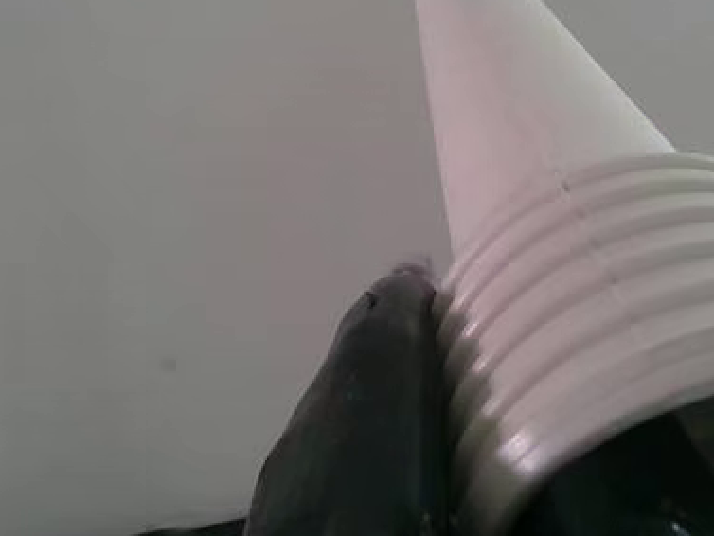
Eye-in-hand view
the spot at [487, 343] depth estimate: 3in
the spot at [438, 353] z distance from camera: 3in
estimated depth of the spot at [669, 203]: 3in
